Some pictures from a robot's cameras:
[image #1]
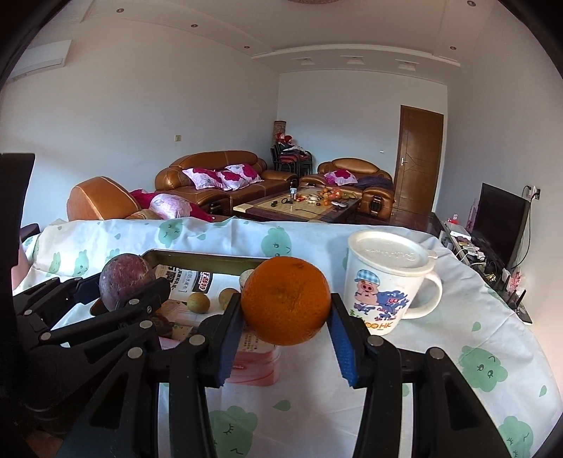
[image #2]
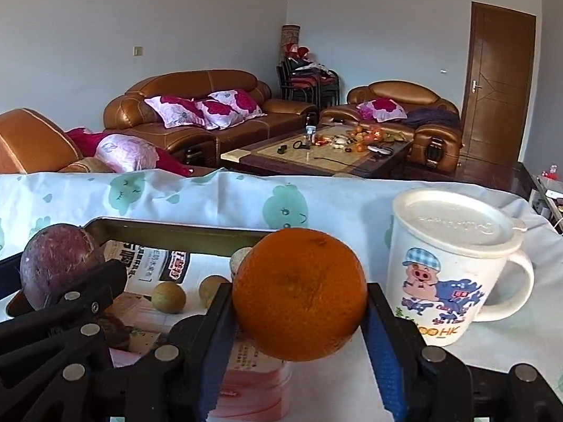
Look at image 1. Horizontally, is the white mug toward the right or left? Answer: right
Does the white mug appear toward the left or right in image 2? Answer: right
